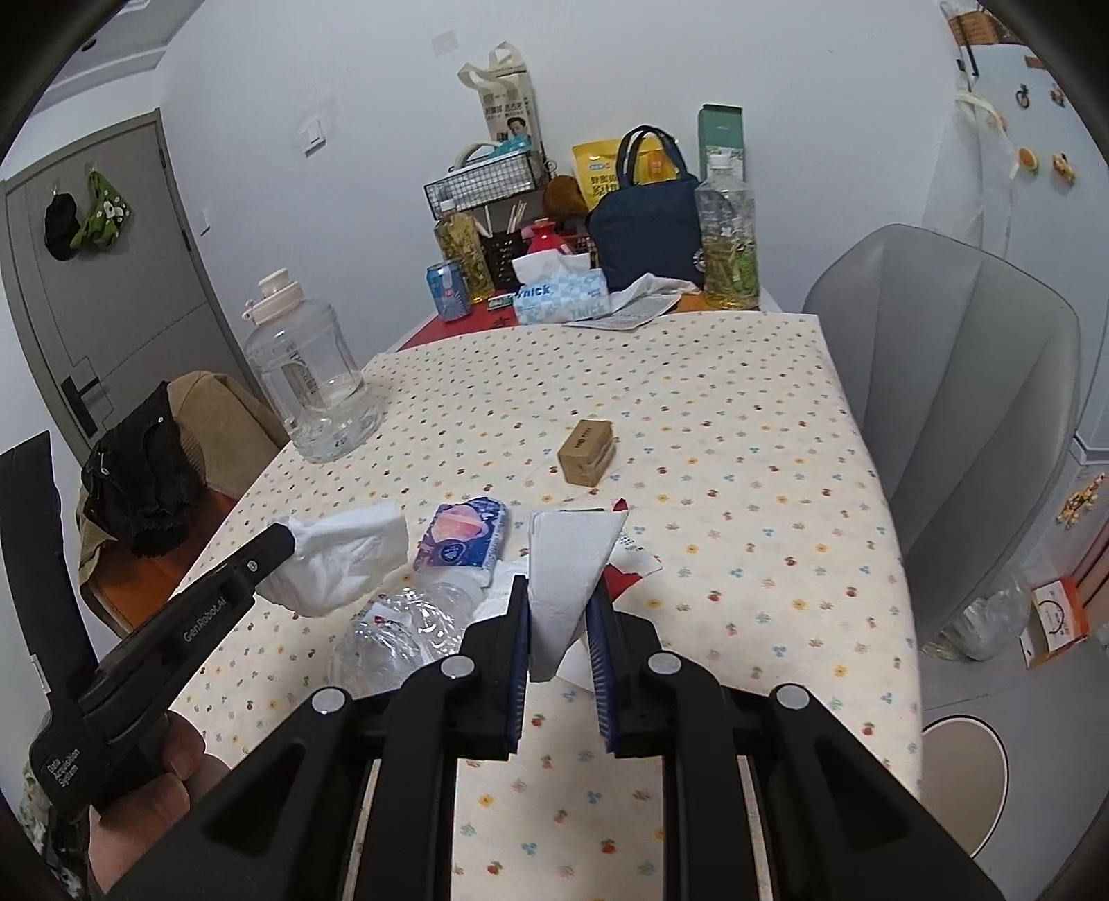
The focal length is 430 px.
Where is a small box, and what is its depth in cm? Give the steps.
Pixel: (588, 451)
Endpoints: (568, 482), (609, 421)
Apparent span = sqrt((609 - 568)^2 + (482 - 421)^2) = 73 px
Physical span: about 5.9 cm
Depth = focal length * physical span / apparent span = 430 * 5.9 / 73 = 34.8 cm
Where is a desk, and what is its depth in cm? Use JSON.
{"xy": [728, 444], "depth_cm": 33.5}
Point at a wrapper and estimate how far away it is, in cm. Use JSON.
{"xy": [461, 534], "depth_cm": 29.2}
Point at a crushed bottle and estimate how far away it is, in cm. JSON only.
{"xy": [409, 631], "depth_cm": 21.5}
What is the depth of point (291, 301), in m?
0.374
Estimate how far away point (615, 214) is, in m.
0.588
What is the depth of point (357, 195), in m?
0.926
